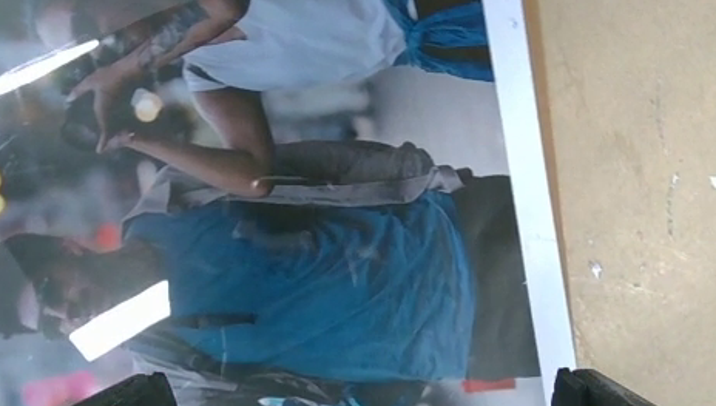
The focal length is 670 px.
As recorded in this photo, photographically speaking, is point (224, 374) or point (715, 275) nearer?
point (224, 374)

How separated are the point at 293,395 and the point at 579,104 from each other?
17.4 centimetres

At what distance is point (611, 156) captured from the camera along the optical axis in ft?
0.954

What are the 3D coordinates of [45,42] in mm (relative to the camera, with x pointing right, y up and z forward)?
(-113, 58, 255)

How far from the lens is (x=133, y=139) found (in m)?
0.259

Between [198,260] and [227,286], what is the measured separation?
1.5 cm

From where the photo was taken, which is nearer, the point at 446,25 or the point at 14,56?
the point at 14,56

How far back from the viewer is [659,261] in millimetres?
293

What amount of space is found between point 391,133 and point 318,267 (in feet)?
0.202

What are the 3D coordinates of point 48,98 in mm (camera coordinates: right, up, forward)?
(-113, 38, 255)

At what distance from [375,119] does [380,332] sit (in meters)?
0.087

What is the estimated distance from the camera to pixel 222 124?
26.4 centimetres

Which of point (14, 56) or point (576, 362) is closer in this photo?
point (14, 56)

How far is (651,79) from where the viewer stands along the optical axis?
0.293 meters

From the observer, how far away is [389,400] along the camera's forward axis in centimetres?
27.1

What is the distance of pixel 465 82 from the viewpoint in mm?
277

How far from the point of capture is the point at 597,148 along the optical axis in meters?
0.290

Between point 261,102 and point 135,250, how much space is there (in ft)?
0.246

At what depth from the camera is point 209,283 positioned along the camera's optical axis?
262mm

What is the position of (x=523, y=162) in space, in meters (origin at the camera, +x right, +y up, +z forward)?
(0.070, 0.017, 0.280)

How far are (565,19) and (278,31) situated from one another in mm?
122
